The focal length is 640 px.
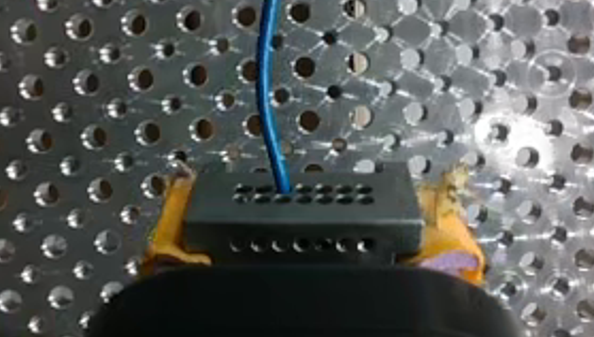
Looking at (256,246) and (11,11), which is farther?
(11,11)

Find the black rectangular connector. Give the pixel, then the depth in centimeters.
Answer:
(305, 214), 11.3 centimeters

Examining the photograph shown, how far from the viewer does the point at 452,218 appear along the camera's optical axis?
12.3 cm

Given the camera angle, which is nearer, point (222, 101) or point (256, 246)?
point (256, 246)

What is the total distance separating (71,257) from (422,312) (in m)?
0.195

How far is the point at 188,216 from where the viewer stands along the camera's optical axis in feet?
0.372

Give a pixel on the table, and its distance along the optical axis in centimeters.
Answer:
[11,60], 23.5 centimeters

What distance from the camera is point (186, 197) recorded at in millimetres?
121

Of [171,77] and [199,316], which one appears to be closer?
[199,316]

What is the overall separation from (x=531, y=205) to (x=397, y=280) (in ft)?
0.573

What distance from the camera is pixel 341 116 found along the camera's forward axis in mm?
238

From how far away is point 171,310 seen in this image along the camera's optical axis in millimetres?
80

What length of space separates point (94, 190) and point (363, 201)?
0.154m

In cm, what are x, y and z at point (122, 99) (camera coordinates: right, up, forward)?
(-6.5, 2.6, 23.7)

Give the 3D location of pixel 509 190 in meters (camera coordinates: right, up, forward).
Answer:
(0.081, -0.008, 0.241)

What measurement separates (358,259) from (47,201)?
0.546 feet

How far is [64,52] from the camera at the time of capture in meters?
0.234

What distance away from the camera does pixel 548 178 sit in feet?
0.789

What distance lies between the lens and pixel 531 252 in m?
0.244

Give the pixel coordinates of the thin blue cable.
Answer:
[267,60]
